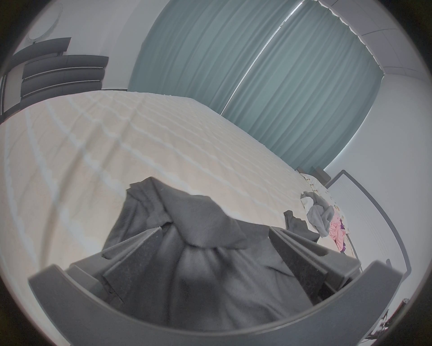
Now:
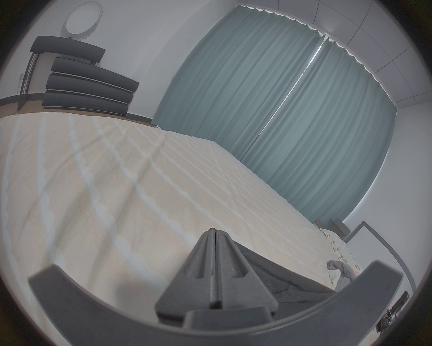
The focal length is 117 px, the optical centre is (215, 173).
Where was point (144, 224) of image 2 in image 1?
[139, 138]
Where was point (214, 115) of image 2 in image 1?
[190, 73]
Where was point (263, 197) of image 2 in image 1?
[237, 138]
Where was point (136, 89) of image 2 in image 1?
[106, 63]
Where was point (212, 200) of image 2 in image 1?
[185, 131]
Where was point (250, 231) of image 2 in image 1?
[217, 150]
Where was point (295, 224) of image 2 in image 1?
[269, 160]
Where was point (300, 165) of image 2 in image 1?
[278, 115]
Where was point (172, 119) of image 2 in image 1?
[147, 84]
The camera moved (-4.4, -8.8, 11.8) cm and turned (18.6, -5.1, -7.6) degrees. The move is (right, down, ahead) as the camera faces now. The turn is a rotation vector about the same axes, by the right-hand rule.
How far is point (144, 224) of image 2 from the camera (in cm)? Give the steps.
Match in image 1: (139, 138)
Lens distortion: too large to triangulate
Estimated depth ≈ 13.3 cm
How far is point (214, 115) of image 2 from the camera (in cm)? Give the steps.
Match in image 1: (190, 73)
Lens distortion: too large to triangulate
Estimated depth ≈ 139.8 cm
